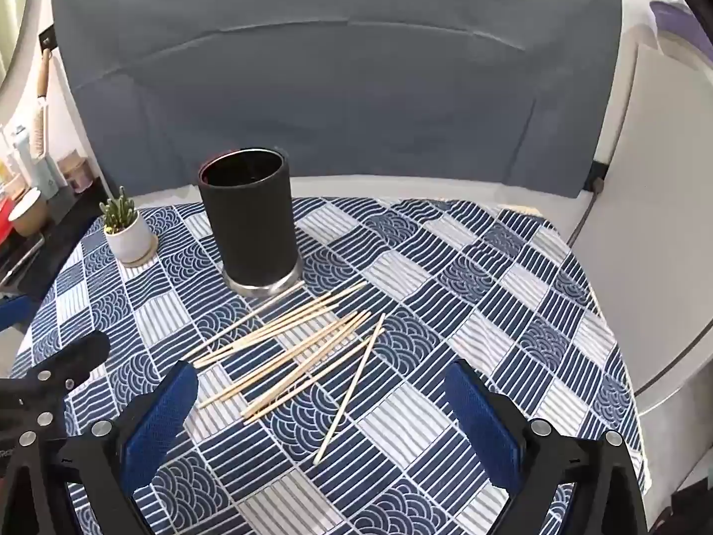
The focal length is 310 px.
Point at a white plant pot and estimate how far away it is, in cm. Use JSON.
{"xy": [131, 244], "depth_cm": 43.2}
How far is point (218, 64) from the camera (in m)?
0.419
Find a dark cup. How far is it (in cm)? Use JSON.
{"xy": [244, 188], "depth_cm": 29.9}
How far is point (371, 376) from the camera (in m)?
0.325
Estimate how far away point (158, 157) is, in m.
0.558
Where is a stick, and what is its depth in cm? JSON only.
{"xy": [297, 284], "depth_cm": 41.7}
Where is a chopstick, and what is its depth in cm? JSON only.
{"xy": [308, 383], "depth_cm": 32.0}
